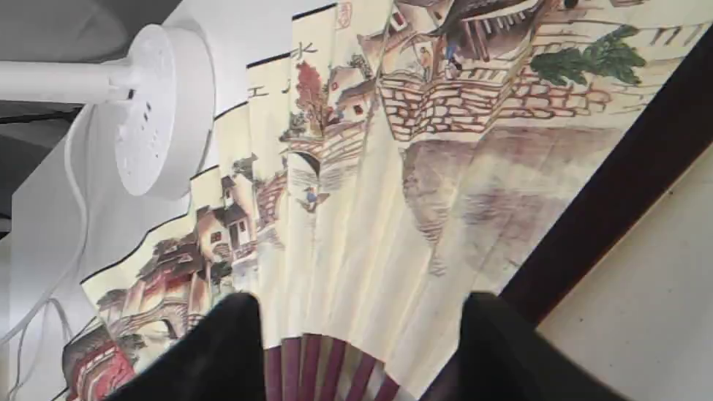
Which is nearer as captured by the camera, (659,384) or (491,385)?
(491,385)

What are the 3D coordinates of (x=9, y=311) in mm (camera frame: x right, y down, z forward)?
(-562, 179, 1088)

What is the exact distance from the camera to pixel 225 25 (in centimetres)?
49.8

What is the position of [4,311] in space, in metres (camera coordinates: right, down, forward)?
(-0.608, 0.191, 1.160)

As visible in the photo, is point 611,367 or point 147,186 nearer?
point 611,367

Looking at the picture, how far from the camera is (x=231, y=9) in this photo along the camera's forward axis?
489 millimetres

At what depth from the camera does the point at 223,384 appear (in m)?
0.090

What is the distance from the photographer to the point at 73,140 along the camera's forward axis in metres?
0.801

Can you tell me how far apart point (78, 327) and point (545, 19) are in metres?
0.698

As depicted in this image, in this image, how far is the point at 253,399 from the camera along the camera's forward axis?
111 mm

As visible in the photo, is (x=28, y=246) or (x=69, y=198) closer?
(x=69, y=198)

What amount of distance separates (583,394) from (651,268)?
16.0cm

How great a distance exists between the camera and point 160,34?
53.1cm

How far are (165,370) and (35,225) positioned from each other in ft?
3.306

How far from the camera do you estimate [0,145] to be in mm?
2441

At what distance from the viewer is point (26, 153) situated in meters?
2.475

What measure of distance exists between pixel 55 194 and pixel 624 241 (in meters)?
0.834

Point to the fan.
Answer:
(395, 173)
